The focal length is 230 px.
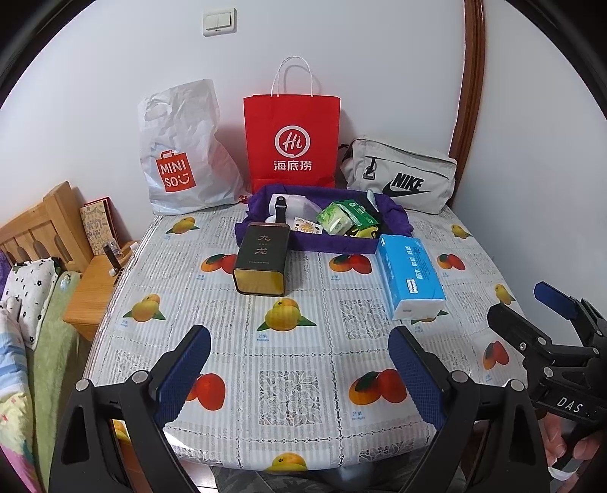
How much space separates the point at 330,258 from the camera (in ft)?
1.486

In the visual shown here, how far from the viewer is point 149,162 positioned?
431mm

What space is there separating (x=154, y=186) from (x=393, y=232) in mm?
585

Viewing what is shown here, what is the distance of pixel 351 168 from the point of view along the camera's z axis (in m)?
0.604

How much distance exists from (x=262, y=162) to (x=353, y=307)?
418 mm

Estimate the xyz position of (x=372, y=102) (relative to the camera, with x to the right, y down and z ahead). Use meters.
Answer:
(0.220, -0.486, 0.554)

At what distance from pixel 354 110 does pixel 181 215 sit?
0.576 m

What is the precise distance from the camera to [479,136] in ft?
1.762

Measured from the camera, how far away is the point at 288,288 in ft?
1.310

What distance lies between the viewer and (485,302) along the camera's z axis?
1.225 feet

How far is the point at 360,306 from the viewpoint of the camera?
376 millimetres

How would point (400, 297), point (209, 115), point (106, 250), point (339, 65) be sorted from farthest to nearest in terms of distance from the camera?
1. point (106, 250)
2. point (339, 65)
3. point (209, 115)
4. point (400, 297)

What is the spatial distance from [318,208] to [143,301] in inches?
16.75

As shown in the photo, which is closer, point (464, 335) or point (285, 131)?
point (464, 335)

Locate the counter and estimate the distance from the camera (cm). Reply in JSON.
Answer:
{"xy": [304, 341], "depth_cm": 32.3}

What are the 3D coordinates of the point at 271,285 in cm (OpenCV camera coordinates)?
(-4.4, 3.4, 36.5)

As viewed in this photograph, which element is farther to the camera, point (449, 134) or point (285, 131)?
point (449, 134)

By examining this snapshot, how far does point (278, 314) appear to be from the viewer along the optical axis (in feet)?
1.177
